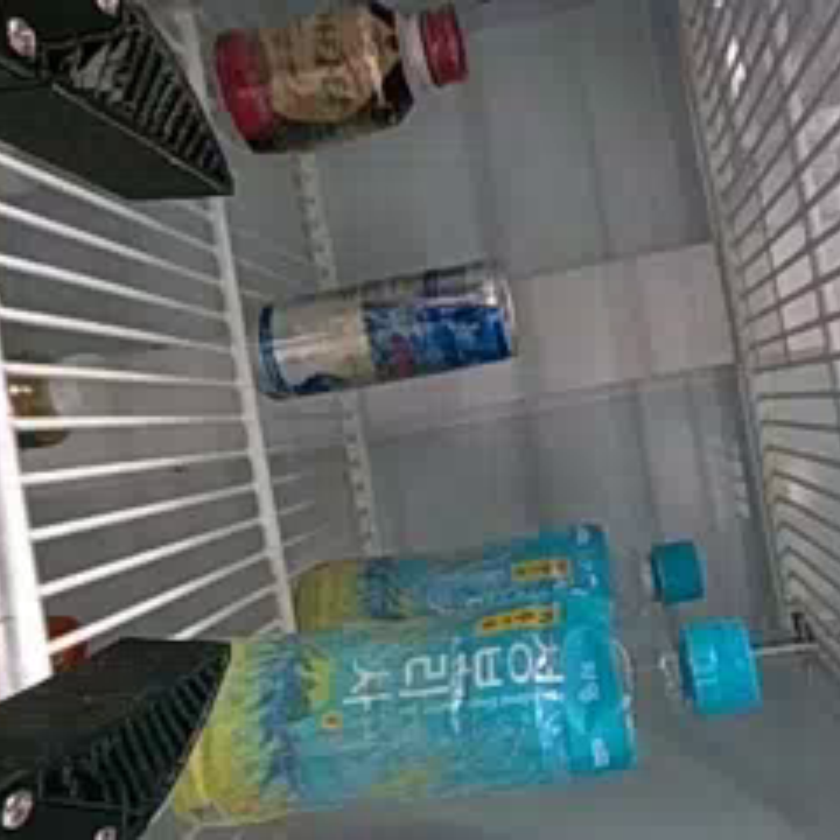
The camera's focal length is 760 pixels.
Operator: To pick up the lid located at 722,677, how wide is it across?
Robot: 2.3 centimetres
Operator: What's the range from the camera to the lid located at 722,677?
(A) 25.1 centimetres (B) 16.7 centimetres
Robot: (A)
